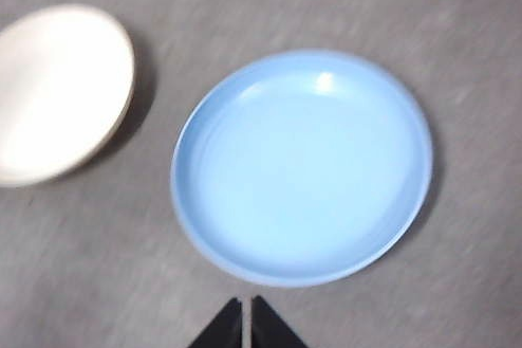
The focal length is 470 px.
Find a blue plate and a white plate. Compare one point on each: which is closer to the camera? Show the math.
Blue plate: at (302, 162), depth ~ 38.9 cm
White plate: at (43, 94), depth ~ 48.5 cm
Compare the depths: 38.9 < 48.5
Answer: blue plate
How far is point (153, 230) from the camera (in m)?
0.404
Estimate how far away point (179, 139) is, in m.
0.400
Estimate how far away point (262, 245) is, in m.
0.371
